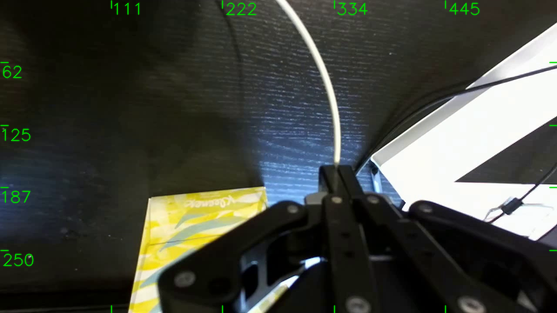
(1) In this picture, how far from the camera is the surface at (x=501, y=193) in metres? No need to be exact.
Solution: 0.42 metres
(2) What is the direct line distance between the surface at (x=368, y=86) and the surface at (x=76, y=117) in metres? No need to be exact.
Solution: 0.24 metres
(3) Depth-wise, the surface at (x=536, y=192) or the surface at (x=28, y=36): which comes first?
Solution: The surface at (x=28, y=36)
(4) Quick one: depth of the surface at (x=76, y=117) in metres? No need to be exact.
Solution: 0.24 metres
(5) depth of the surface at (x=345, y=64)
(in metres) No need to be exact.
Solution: 0.26 metres
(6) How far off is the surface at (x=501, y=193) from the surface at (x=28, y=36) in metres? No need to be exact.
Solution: 0.51 metres
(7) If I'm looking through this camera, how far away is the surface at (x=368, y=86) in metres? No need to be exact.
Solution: 0.28 metres
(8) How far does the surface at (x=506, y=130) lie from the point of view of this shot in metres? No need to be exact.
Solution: 0.32 metres
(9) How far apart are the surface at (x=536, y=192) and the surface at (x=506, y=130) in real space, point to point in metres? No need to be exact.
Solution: 0.18 metres
